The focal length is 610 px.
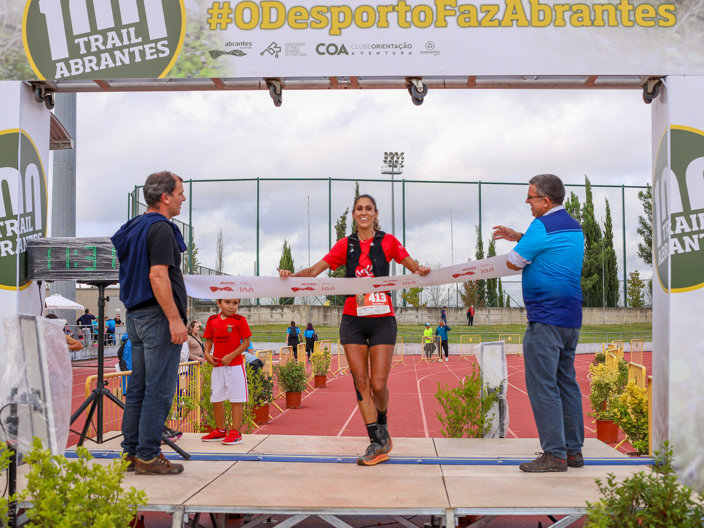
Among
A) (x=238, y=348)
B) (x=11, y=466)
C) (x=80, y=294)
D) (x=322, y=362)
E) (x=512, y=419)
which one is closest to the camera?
(x=11, y=466)

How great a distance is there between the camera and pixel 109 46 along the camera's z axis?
4.77 metres

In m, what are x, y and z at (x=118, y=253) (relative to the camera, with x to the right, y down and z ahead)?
(-1.65, -0.07, 4.27)

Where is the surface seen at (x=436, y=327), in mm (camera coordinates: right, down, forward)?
(4570, 3434, 32861)

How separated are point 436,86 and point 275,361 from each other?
17.5m

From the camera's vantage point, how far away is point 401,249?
4.81 metres

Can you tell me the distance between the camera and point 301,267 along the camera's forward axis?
30.3 m

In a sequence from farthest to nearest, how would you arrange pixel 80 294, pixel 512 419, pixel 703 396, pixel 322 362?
pixel 80 294 → pixel 322 362 → pixel 512 419 → pixel 703 396

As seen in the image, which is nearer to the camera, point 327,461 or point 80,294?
point 327,461

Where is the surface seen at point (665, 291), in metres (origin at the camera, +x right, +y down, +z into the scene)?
(2.32, 0.20, 4.50)

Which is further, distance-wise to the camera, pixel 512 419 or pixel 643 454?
pixel 512 419

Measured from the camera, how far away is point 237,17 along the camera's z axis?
474 centimetres

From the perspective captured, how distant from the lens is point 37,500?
3.12m

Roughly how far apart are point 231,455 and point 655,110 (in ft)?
14.1

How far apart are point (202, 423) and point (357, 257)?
4382 mm

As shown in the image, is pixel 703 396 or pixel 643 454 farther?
pixel 643 454

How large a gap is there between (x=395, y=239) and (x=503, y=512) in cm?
219

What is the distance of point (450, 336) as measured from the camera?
1285 inches

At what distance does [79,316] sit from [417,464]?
1572 inches

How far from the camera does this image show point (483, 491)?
3786 millimetres

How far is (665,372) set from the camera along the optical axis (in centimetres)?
445

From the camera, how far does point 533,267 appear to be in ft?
14.4

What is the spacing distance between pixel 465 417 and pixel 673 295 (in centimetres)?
276
